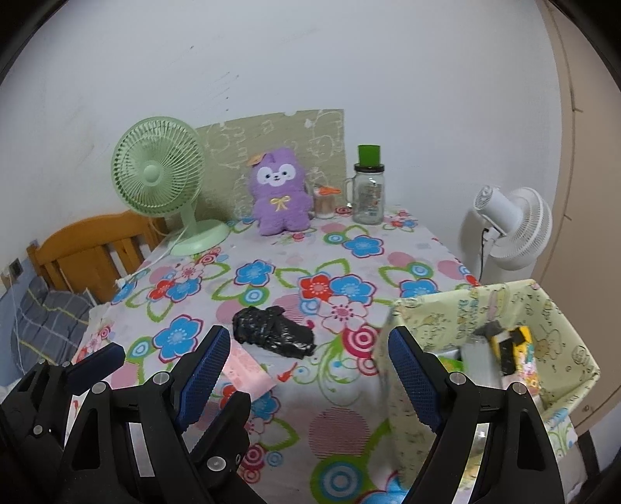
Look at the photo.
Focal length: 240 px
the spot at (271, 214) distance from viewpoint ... 53.3cm.
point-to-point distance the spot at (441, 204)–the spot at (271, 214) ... 55.7cm.
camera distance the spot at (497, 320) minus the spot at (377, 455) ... 4.0cm.
